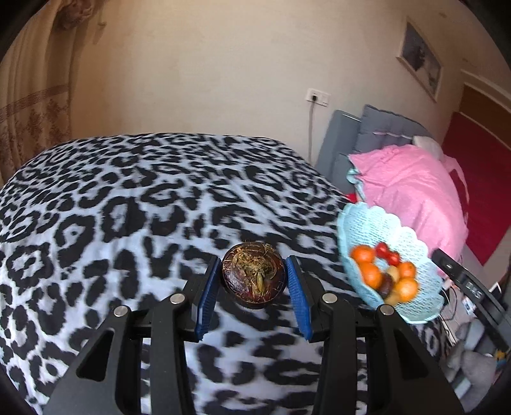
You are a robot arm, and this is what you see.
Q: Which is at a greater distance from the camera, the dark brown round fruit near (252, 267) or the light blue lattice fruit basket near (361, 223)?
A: the light blue lattice fruit basket
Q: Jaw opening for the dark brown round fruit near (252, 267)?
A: roughly 1.6 in
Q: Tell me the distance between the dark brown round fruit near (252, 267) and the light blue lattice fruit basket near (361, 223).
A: roughly 10.2 in
